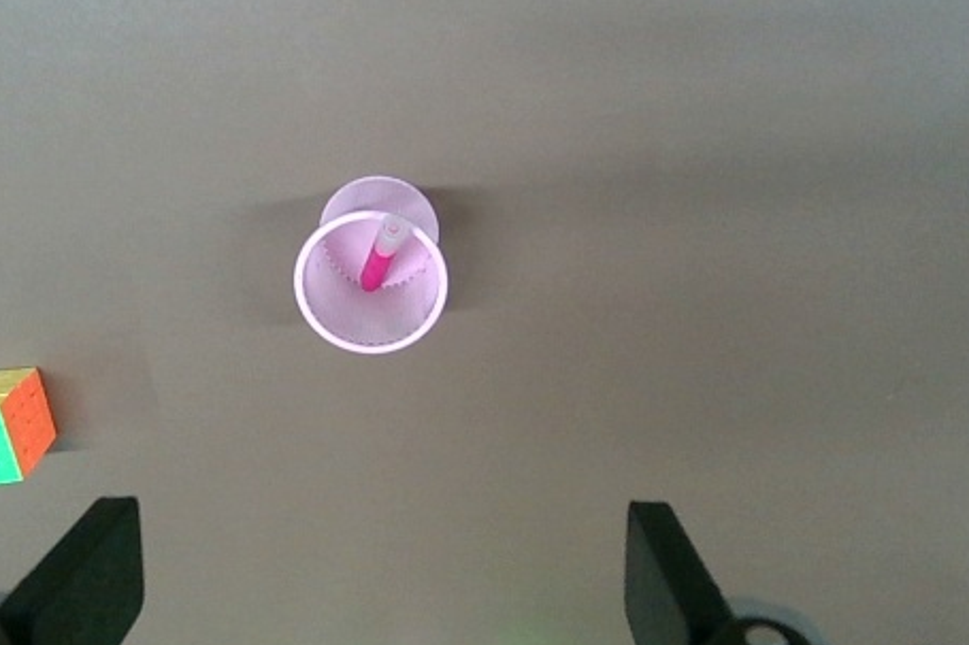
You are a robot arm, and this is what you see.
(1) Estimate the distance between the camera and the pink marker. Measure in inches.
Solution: approx. 18.4 inches
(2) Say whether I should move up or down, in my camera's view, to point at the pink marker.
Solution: up
